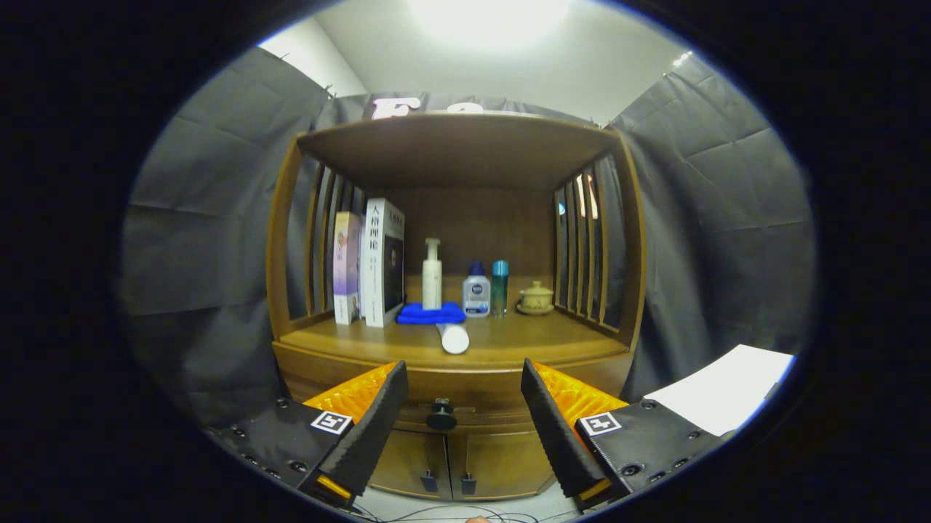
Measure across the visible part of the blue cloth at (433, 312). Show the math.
Real size ≈ 12.6 cm
Edge pixels: (399, 314), (463, 312)
Apparent size = sqrt((463 - 399)^2 + (314 - 312)^2) = 64 px
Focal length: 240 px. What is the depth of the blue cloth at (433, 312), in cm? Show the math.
Depth = focal length * real size / apparent size = 240 * 12.6 / 64 = 47.2 cm
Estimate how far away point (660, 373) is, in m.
0.668
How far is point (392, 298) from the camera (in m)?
0.461
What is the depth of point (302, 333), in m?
0.306
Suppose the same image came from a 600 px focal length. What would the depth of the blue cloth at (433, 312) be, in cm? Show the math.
Depth = focal length * real size / apparent size = 600 * 12.6 / 64 = 118.1 cm
